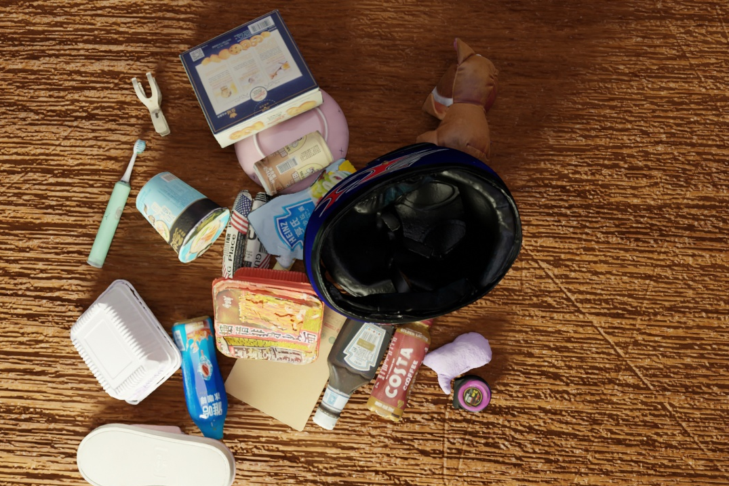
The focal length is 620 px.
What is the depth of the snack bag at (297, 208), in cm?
98.7
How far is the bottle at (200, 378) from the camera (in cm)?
98.4
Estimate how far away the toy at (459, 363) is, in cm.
97.8
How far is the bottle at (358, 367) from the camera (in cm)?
98.6
